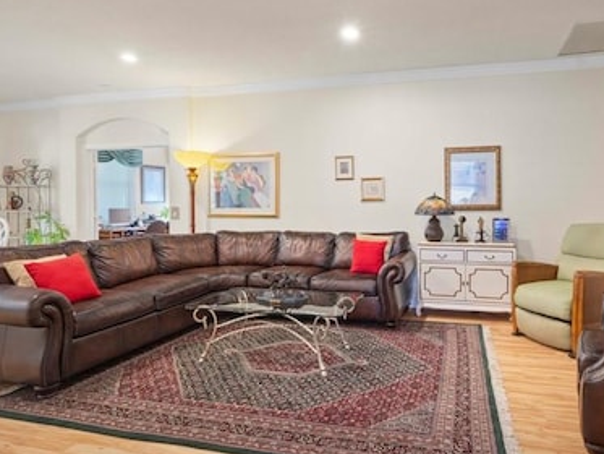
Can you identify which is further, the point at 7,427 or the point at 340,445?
the point at 7,427

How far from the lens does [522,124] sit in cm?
449

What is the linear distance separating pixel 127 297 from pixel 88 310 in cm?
37

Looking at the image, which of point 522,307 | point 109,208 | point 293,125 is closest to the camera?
point 522,307

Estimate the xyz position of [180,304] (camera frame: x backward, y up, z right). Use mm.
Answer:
(-4192, -643, -989)

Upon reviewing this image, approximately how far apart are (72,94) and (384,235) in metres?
4.58

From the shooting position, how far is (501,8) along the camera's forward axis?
3.25m

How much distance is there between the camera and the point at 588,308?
3.16 metres

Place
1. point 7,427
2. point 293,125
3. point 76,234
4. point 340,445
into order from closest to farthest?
point 340,445
point 7,427
point 293,125
point 76,234

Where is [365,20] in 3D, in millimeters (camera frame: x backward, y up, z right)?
(-3625, 1655, 518)

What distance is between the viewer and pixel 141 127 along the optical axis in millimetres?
6595

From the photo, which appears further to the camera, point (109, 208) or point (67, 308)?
point (109, 208)

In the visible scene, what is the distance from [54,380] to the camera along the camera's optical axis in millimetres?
3122

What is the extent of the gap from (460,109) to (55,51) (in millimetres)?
4005

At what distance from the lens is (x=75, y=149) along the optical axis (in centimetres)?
668

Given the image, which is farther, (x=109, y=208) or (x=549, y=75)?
(x=109, y=208)

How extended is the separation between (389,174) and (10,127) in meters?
5.51

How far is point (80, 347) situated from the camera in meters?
3.27

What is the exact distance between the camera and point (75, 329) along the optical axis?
127 inches

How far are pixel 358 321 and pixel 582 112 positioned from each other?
304 centimetres

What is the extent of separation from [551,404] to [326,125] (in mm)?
3767

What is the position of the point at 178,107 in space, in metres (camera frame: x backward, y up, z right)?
(-6.03, 1.49, -1.47)

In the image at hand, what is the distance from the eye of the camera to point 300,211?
5592mm
